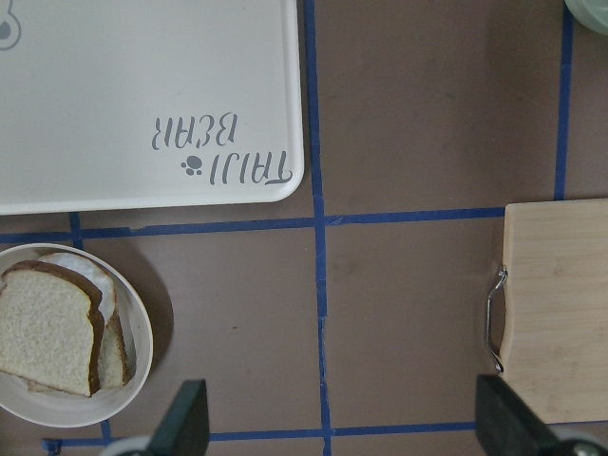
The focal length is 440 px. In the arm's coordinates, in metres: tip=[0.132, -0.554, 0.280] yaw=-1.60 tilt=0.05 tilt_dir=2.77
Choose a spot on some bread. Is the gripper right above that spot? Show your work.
Bread: at (51, 318)
Going straight down, the gripper lands at: (323, 247)
Gap right in the picture ≈ -0.255 m
Gap up in the picture ≈ -0.056 m
Picture right, in the arm's axes = (cos(yaw), sin(yaw)) = (cos(-1.60), sin(-1.60)) = (-0.029, -1.000)
Picture up, in the arm's axes = (-sin(yaw), cos(yaw)) = (1.000, -0.029)
Move = gap right × picture right + gap up × picture up = -0.255 × (-0.029, -1.000) + (-0.056) × (1.000, -0.029) = (-0.049, 0.257) m
Goal = tip + move = (0.132, -0.554) + (-0.049, 0.257) = (0.083, -0.297) m
Length of the move = √((-0.049)² + 0.257²) = 0.262 m
Lined up (within 0.02 m)? 0.262 ≥ 0.02, so no
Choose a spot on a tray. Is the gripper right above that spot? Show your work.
Tray: at (140, 104)
Going straight down, the gripper lands at: (323, 247)
Gap right in the picture ≈ -0.171 m
Gap up in the picture ≈ 0.142 m
Picture right, in the arm's axes = (cos(yaw), sin(yaw)) = (cos(-1.60), sin(-1.60)) = (-0.029, -1.000)
Picture up, in the arm's axes = (-sin(yaw), cos(yaw)) = (1.000, -0.029)
Move = gap right × picture right + gap up × picture up = -0.171 × (-0.029, -1.000) + 0.142 × (1.000, -0.029) = (0.147, 0.167) m
Goal = tip + move = (0.132, -0.554) + (0.147, 0.167) = (0.279, -0.387) m
Length of the move = √(0.147² + 0.167²) = 0.222 m
Lined up (within 0.02 m)? 0.222 ≥ 0.02, so no
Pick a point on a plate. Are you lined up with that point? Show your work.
Plate: at (55, 408)
Going straight down, the gripper lands at: (323, 247)
Gap right in the picture ≈ -0.287 m
Gap up in the picture ≈ -0.171 m
Picture right, in the arm's axes = (cos(yaw), sin(yaw)) = (cos(-1.60), sin(-1.60)) = (-0.029, -1.000)
Picture up, in the arm's axes = (-sin(yaw), cos(yaw)) = (1.000, -0.029)
Move = gap right × picture right + gap up × picture up = -0.287 × (-0.029, -1.000) + (-0.171) × (1.000, -0.029) = (-0.163, 0.292) m
Goal = tip + move = (0.132, -0.554) + (-0.163, 0.292) = (-0.031, -0.262) m
Length of the move = √((-0.163)² + 0.292²) = 0.334 m
Lined up (within 0.02 m)? 0.334 ≥ 0.02, so no
